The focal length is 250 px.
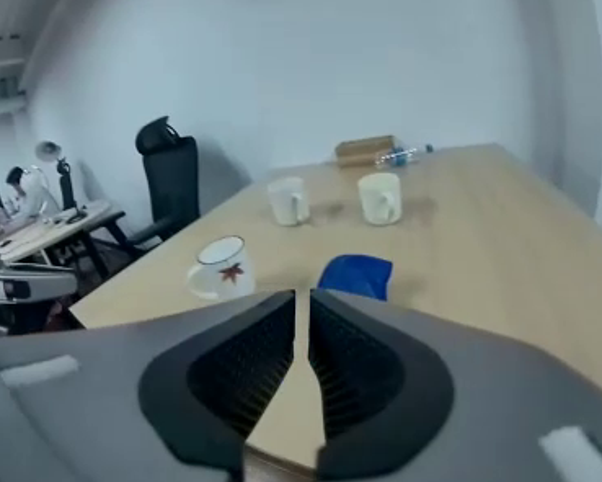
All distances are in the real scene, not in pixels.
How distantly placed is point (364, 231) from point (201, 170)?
1213 mm

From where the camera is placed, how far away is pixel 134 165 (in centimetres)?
164.9

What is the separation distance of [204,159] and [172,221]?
0.513 metres

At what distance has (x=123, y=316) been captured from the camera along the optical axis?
0.424 meters

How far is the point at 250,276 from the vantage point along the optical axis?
0.396 m

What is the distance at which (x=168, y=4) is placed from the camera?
0.843 meters

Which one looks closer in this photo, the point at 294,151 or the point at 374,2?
the point at 374,2

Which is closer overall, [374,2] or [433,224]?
[433,224]

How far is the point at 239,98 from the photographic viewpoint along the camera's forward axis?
1039mm

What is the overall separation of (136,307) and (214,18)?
1.243 meters

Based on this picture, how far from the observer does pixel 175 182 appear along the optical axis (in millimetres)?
1159

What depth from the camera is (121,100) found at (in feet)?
4.426

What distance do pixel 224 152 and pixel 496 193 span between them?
1.234 metres

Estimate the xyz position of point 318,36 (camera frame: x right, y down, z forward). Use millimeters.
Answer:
(70, -801, 757)

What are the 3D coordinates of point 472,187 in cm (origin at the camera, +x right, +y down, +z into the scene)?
(42.6, -11.3, 52.8)

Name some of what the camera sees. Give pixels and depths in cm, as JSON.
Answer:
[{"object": "crumpled blue cloth", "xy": [353, 276], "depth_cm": 31.1}]

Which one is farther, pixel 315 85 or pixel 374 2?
pixel 315 85

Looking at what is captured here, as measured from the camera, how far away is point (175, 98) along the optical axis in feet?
3.844
